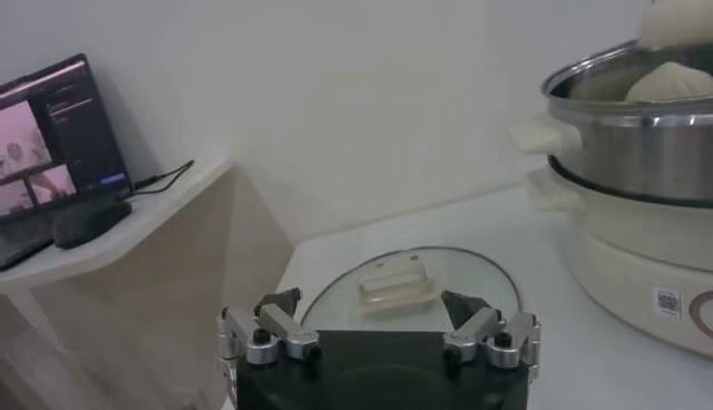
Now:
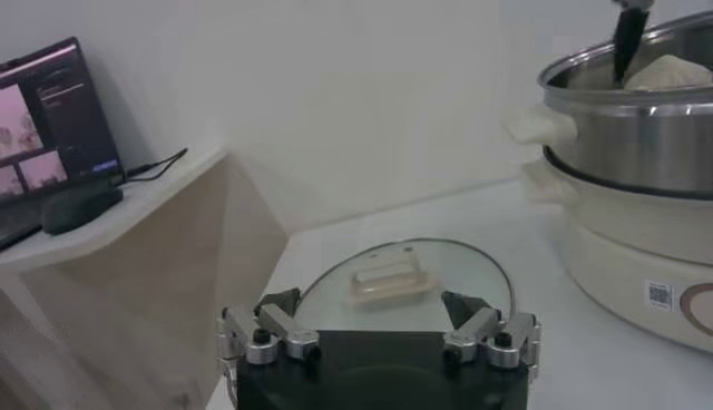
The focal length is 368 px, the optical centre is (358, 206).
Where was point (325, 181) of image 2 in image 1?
[330, 190]
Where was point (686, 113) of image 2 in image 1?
[690, 123]
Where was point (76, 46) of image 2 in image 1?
[84, 62]
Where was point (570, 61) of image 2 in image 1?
[573, 70]
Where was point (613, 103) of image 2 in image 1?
[616, 113]
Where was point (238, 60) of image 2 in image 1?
[243, 73]
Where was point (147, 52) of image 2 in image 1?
[153, 67]
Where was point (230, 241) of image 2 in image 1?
[236, 251]
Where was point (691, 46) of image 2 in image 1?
[692, 53]
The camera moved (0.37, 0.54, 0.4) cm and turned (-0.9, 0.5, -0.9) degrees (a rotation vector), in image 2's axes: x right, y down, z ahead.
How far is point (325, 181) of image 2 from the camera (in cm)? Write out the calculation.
In image 1: (330, 190)
Lens distortion: small
With the camera's turn undone = (330, 190) rotated by (0.9, -0.5, 0.9) degrees = (327, 184)
Parallax in y = 184 − 181 = 3 px, too small to triangulate
Depth ≈ 69.7 cm
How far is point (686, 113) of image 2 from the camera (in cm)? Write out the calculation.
In image 1: (690, 123)
Lens distortion: small
With the camera's turn undone = (690, 123) rotated by (0.9, -0.5, 0.9) degrees = (687, 123)
Parallax in y = 123 − 113 = 10 px
Pixels from centre = 123 − 206 = -83 px
Depth = (focal length × move down − pixels from centre × move ahead) ÷ parallax = (368 × 0.54 − (-83) × 0.4) ÷ 10 = (198.72 − (-33.2)) ÷ 10 = 231.92 ÷ 10 = 23.2 cm
